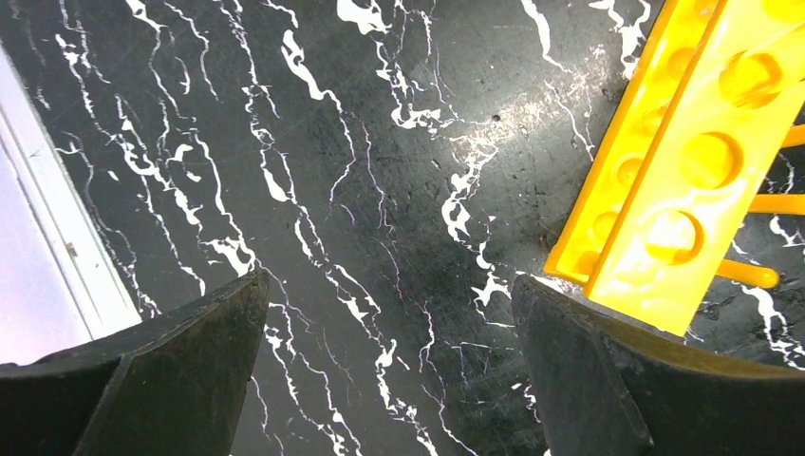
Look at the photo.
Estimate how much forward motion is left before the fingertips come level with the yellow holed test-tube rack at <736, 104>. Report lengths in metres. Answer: 0.050
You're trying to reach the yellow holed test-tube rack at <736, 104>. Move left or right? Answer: right
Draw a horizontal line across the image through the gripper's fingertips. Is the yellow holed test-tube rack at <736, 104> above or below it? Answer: above
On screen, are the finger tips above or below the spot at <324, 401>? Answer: above
